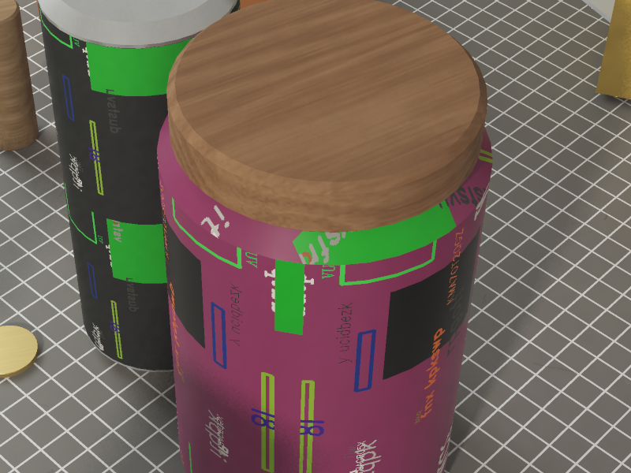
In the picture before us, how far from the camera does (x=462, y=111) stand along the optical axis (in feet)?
0.998

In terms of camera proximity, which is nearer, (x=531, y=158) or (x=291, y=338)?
(x=291, y=338)

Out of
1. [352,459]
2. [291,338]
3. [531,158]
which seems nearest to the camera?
[291,338]

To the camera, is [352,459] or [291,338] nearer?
[291,338]

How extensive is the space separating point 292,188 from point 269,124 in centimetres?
2.0

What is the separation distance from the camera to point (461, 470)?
0.403 m

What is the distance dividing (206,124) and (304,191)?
3.0 cm

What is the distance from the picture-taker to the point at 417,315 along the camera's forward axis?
318 mm

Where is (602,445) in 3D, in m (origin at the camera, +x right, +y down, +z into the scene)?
(0.088, 0.064, 0.411)

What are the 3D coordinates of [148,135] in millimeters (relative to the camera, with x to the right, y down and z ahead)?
(-44, -27, 355)

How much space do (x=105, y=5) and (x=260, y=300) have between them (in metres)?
0.090

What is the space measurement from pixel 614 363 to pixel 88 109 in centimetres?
19.2

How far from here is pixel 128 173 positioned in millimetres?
364

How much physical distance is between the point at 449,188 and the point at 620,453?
147 millimetres

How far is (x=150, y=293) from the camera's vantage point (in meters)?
0.397

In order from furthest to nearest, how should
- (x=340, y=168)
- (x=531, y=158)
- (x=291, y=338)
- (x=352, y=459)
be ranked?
(x=531, y=158)
(x=352, y=459)
(x=291, y=338)
(x=340, y=168)

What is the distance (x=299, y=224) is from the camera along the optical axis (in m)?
0.293

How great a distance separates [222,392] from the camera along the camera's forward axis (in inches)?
13.39

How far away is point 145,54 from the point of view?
337mm

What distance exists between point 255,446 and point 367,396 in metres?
0.036

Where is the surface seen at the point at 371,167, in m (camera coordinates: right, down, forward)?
(0.012, -0.015, 0.290)

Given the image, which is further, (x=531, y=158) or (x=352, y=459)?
(x=531, y=158)

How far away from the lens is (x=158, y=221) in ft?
1.237
